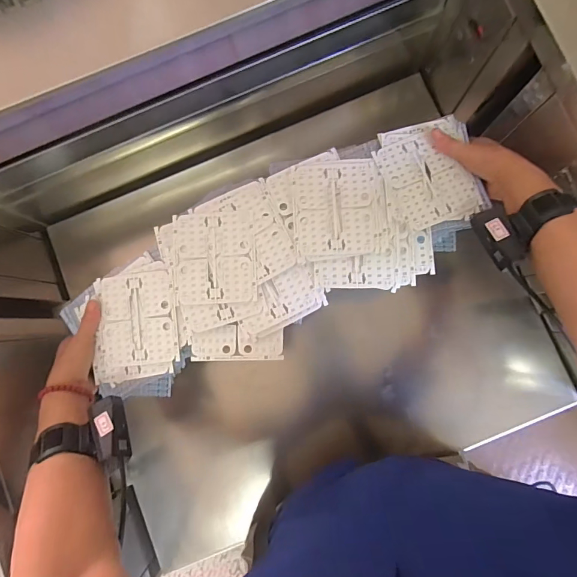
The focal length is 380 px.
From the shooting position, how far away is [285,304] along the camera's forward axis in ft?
1.572

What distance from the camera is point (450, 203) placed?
48.6cm

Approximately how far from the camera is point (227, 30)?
0.441 m

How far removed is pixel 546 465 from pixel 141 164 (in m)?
1.484

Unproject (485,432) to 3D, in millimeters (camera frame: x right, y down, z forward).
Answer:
(370, 270, 718)

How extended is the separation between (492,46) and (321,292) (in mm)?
370

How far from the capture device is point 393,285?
1.562ft

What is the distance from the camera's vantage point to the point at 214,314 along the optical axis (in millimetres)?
484

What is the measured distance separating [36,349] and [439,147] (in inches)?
24.41

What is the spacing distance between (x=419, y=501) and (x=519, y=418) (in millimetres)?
516

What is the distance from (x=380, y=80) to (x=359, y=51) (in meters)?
0.102

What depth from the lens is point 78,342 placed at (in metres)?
0.480

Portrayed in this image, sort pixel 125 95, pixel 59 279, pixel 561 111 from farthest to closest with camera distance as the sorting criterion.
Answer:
pixel 59 279, pixel 125 95, pixel 561 111

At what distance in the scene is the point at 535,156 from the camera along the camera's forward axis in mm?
470

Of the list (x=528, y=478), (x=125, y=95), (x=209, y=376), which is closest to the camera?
(x=125, y=95)

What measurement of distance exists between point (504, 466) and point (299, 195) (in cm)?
130.6

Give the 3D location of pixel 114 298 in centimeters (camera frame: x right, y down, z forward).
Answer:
(-22.8, 1.3, 50.1)

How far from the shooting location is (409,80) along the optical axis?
0.716 m

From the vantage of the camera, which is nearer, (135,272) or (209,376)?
(135,272)

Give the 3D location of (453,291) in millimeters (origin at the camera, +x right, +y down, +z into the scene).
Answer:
(325, 7, 755)

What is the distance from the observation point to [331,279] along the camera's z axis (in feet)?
1.571

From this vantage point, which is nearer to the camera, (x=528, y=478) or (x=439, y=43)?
(x=439, y=43)

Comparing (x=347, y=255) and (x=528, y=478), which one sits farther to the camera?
(x=528, y=478)
